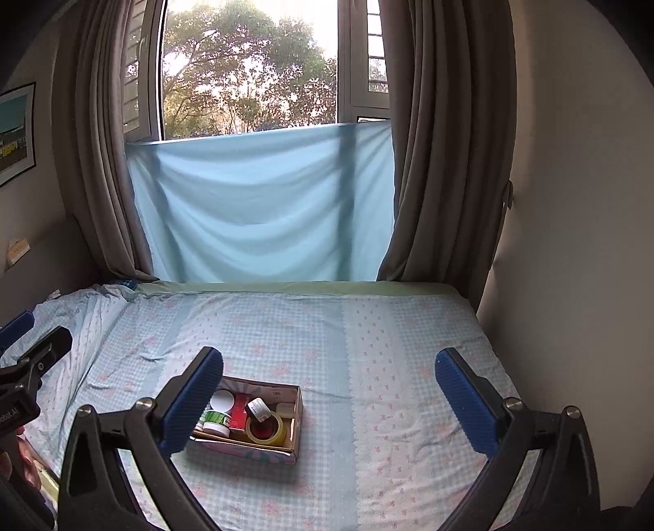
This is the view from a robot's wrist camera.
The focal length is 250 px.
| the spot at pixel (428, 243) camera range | 0.910m |
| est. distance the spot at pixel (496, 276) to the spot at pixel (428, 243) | 0.356m |
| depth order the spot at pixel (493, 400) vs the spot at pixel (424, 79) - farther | the spot at pixel (424, 79) |
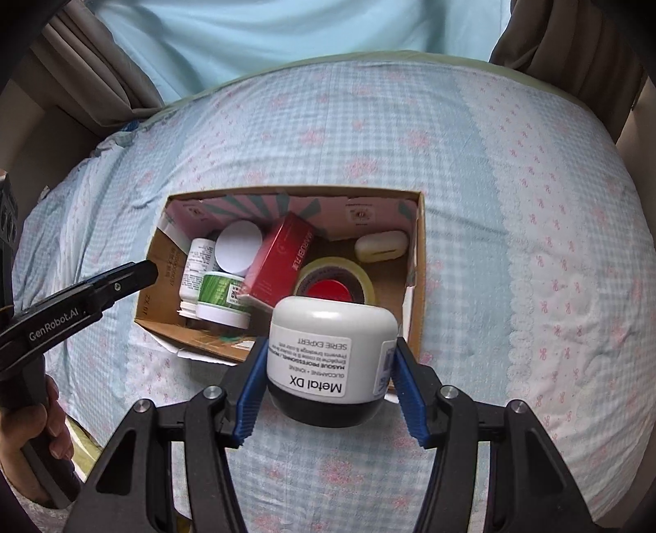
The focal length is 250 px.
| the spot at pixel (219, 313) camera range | 0.252m |
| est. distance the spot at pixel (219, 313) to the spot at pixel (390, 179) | 0.271m |
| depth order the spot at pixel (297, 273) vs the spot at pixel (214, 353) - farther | the spot at pixel (297, 273) |
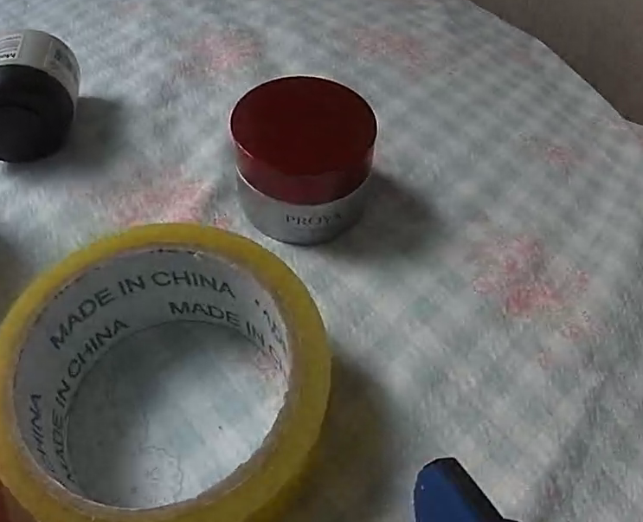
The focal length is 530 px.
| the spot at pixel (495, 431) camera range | 0.158m |
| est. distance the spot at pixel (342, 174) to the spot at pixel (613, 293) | 0.123m |
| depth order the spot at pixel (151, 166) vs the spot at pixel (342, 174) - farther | the spot at pixel (151, 166) |
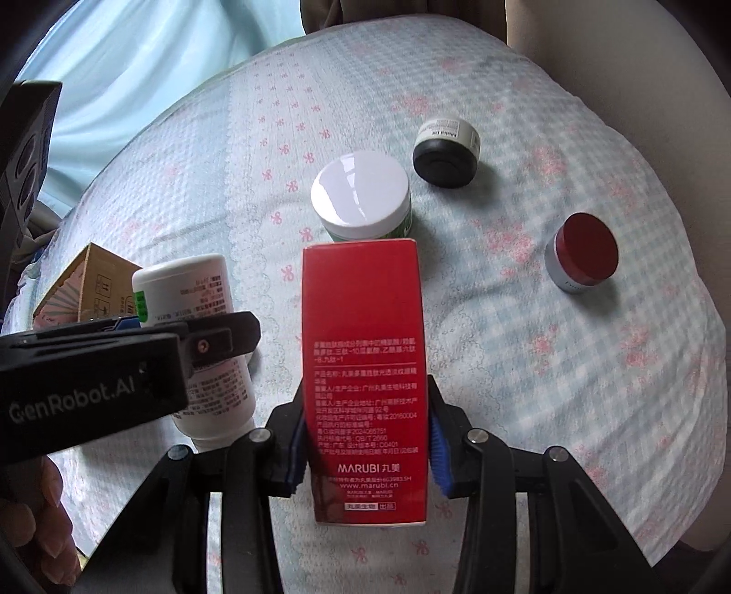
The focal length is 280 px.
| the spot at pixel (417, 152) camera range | 0.190m |
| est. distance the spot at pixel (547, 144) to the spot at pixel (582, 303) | 0.168m |
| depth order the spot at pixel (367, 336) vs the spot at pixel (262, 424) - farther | the spot at pixel (262, 424) |
